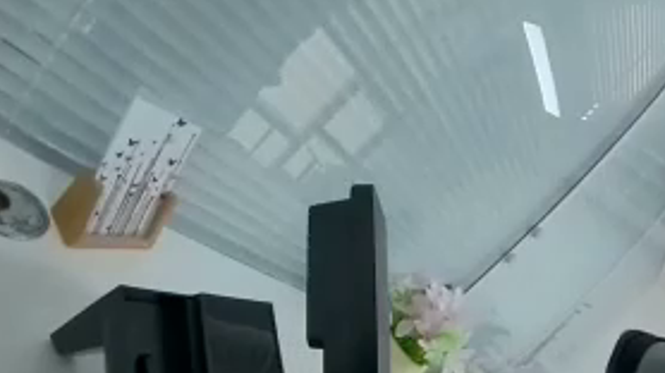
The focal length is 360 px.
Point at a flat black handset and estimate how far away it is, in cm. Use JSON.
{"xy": [350, 307], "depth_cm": 11.3}
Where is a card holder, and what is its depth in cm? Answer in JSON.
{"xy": [130, 180], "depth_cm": 29.1}
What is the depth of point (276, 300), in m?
0.500
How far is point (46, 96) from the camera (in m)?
0.279
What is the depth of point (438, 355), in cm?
46.7
